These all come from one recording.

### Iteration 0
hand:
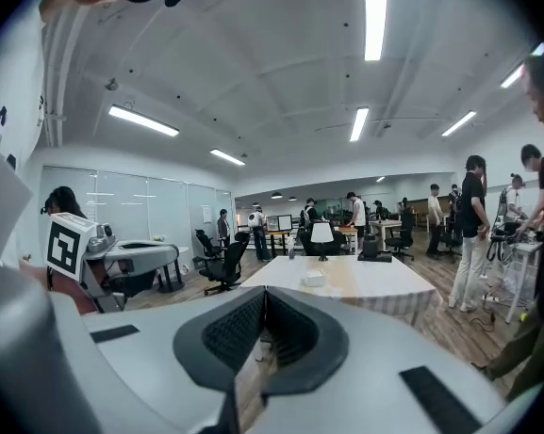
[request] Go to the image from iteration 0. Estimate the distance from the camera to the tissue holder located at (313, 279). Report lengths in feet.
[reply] 2.7ft.

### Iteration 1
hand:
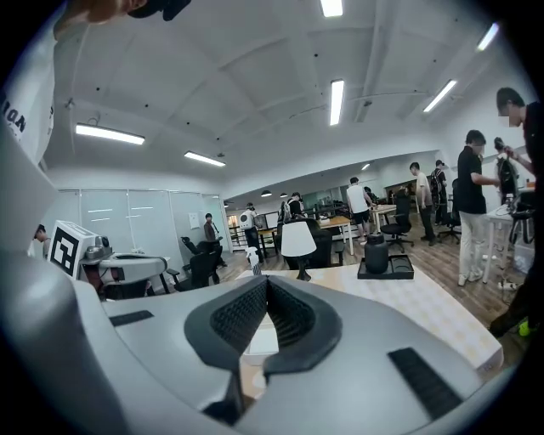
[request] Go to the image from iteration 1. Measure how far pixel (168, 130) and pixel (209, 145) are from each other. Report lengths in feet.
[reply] 4.2ft.
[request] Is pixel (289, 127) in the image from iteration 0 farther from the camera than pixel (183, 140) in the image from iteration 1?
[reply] Yes.
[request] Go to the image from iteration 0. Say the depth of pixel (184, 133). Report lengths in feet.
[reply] 10.0ft.
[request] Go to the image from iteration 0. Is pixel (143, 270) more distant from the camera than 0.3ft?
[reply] Yes.
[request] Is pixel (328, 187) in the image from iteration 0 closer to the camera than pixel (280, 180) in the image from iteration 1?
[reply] No.
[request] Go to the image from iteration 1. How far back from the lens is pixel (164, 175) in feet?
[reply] 9.4ft.
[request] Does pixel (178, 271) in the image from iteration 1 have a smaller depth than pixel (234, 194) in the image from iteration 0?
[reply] Yes.
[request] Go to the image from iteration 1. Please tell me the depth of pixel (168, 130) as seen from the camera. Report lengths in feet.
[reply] 7.4ft.
